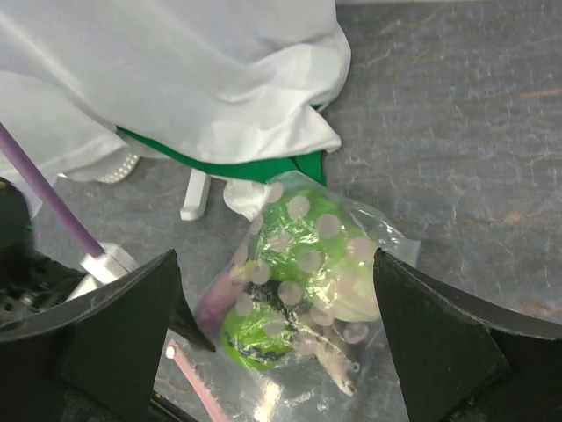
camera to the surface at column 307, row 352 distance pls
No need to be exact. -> ~368 millimeters
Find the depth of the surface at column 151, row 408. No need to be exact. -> ~473 millimeters
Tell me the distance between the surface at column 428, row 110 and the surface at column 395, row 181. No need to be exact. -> ~117 millimeters
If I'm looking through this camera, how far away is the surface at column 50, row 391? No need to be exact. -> ~67 millimeters
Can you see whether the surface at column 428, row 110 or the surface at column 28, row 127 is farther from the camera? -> The surface at column 428, row 110
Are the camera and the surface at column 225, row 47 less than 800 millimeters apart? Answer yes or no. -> Yes
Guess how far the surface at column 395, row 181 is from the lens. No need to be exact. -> ~459 millimeters
